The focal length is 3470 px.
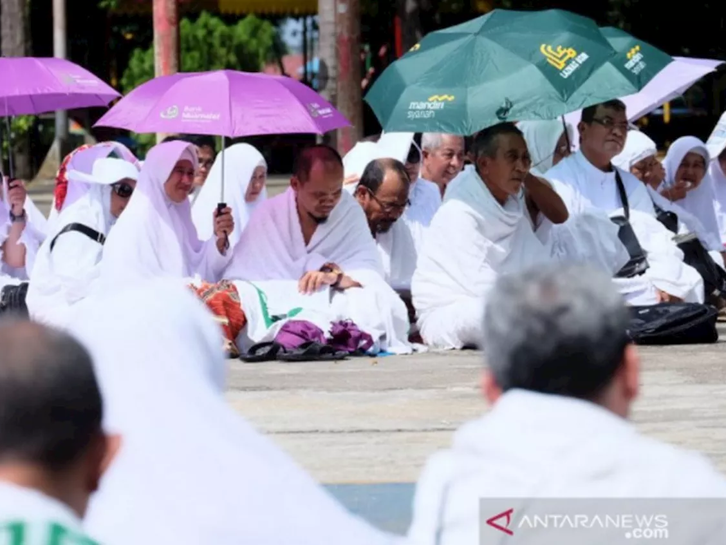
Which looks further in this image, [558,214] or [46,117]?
[46,117]

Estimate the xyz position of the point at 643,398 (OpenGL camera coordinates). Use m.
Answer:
(1.14, -0.51, -14.05)

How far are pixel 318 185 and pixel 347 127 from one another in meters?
9.18

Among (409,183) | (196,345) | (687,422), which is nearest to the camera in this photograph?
(196,345)

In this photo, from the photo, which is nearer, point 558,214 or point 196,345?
point 196,345

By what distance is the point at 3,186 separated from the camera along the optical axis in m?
20.6

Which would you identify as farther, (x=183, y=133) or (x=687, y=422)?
(x=183, y=133)

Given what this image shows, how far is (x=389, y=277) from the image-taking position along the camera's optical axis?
63.1 ft

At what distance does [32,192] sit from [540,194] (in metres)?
26.3

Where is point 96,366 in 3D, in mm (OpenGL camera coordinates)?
(-420, -148, -5471)

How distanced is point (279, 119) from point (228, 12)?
29671 mm

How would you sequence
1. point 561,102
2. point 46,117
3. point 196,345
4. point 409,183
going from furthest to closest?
point 46,117, point 409,183, point 561,102, point 196,345

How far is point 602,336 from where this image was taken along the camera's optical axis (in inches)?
203

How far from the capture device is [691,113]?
4780 centimetres

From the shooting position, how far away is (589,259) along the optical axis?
18.0 meters

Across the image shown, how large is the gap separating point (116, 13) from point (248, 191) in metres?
27.8

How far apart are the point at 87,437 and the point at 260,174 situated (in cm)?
1516

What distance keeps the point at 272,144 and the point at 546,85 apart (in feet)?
101

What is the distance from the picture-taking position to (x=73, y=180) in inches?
735

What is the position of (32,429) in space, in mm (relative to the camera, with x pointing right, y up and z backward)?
(-411, -195, -4315)

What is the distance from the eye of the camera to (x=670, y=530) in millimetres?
5295

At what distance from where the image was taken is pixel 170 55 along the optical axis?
95.3 feet

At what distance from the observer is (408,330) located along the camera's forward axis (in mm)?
18001
